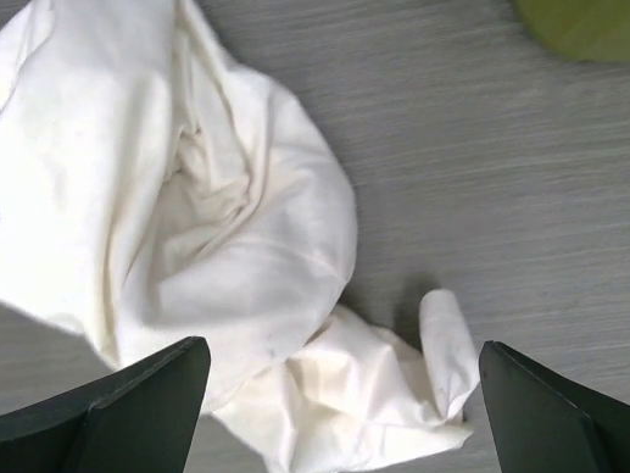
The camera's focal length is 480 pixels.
Q: Along the direction of approach, how far does the cloth near 172,198 lie ahead of the tips, in centimetres?
A: about 15.7 cm
Q: Lateral offset, tool tip to the cloth near 172,198, in centimetres?
A: 11.0 cm to the left
